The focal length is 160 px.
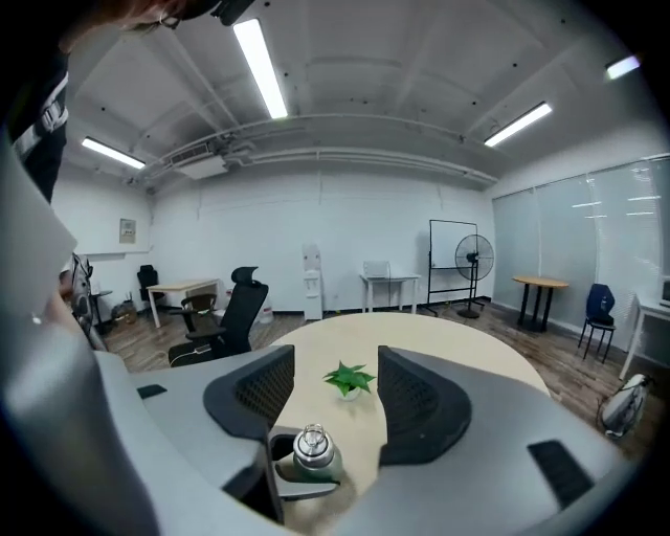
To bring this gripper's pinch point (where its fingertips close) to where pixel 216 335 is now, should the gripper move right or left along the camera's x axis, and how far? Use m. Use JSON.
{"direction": "left", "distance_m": 0.681}

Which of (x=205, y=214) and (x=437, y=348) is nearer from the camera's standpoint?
(x=437, y=348)

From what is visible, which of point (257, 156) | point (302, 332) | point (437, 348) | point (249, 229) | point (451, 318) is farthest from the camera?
point (249, 229)

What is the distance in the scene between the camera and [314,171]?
8.407ft

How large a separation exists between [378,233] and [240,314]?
2386mm

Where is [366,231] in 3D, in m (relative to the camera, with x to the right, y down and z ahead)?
(0.518, -0.668, 2.682)

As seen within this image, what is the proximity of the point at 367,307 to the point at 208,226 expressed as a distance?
11.213 ft

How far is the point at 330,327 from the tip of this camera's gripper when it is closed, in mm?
716

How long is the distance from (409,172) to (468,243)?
1729mm

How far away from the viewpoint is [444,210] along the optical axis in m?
2.702

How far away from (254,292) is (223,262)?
6.845ft

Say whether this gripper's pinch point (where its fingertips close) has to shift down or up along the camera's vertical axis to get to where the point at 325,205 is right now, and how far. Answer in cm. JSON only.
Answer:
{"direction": "up", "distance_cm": 117.0}

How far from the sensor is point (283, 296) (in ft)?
8.886

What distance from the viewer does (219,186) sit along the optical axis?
2.486m

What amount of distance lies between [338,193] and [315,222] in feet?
2.181

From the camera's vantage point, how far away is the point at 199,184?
2.453 meters

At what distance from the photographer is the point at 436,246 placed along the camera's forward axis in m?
2.490

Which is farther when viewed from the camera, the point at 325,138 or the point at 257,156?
the point at 325,138

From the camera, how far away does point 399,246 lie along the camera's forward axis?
272.7cm

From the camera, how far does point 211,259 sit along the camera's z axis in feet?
8.470

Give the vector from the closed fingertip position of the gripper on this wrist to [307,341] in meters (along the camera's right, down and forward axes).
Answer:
(-0.123, 0.258, 0.541)

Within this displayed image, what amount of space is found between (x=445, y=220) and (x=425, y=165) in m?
1.025

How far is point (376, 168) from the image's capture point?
8.553 feet

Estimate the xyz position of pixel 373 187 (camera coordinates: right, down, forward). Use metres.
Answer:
(0.651, -1.488, 2.632)

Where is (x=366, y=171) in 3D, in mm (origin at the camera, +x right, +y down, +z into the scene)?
(547, -1821, 2604)

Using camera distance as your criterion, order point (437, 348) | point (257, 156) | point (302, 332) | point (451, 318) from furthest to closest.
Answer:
point (451, 318) > point (257, 156) > point (302, 332) > point (437, 348)
